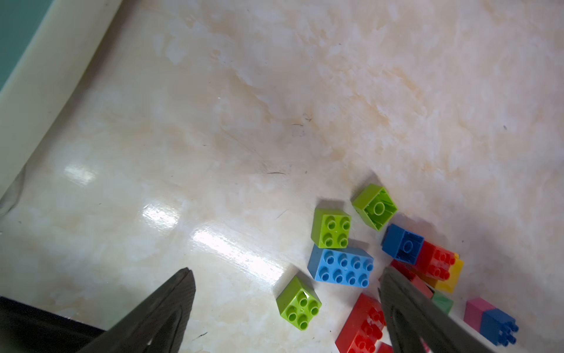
> Tracing a straight line with your finger from the pink square toward the blue brick at pixel column 345, row 266, do you move left or right?
Left
> Of the two ends of the x-interval covering the blue brick at pixel column 345, row 266 and the pink square, which, right or left, is set by the blue brick at pixel column 345, row 266?
Left
